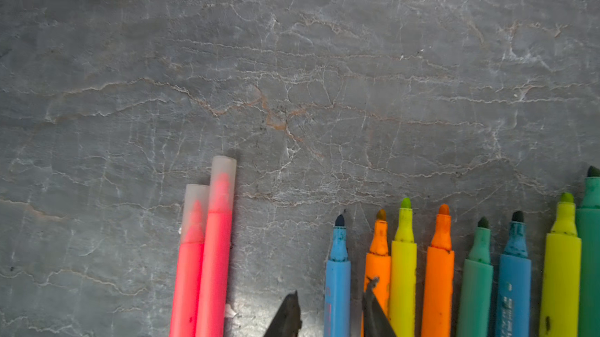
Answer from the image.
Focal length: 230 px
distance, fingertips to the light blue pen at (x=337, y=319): 2 in
